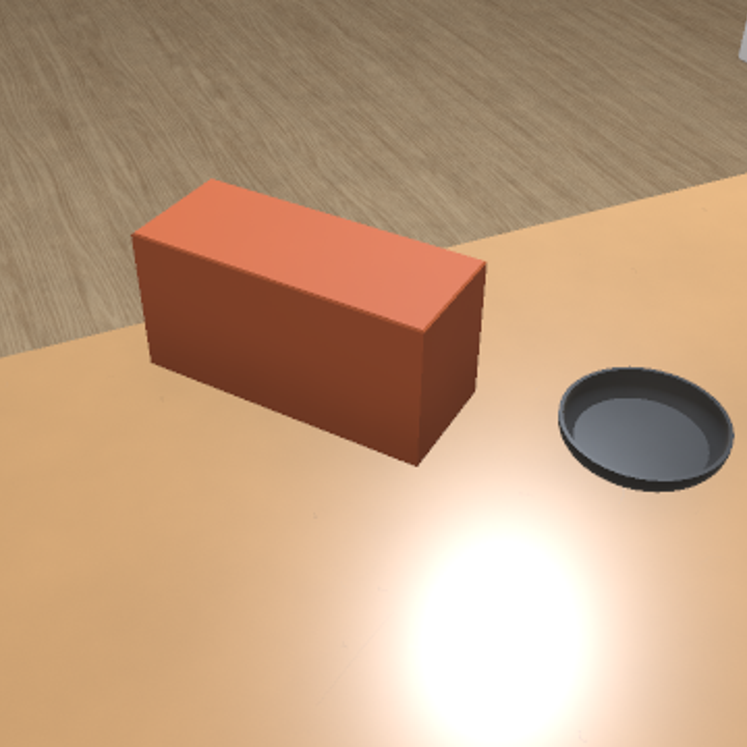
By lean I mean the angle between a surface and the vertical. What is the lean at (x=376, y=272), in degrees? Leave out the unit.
90
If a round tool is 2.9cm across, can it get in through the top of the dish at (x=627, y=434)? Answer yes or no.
Yes
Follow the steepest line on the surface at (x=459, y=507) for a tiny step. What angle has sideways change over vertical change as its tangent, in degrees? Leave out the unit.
90
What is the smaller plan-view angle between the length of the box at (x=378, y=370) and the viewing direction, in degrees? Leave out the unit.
61
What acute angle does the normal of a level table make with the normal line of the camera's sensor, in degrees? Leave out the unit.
51
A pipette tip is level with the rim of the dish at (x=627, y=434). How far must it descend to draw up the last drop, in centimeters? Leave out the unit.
1.0
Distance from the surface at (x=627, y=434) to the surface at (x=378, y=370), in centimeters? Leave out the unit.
10.3
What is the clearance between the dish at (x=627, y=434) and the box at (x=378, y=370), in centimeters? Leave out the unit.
3.6
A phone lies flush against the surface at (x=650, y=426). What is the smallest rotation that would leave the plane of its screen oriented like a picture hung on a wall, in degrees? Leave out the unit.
90
